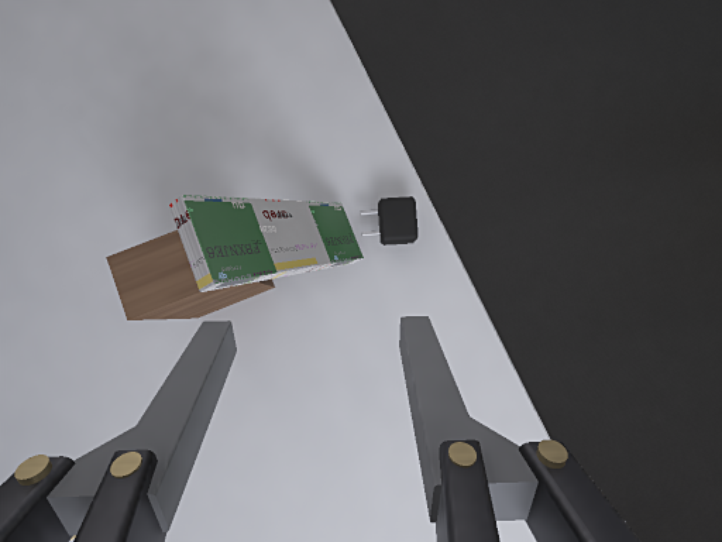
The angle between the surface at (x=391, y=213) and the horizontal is 0°.
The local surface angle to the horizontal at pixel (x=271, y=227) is 57°.
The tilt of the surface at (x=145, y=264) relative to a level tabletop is 0°.
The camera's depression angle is 84°.
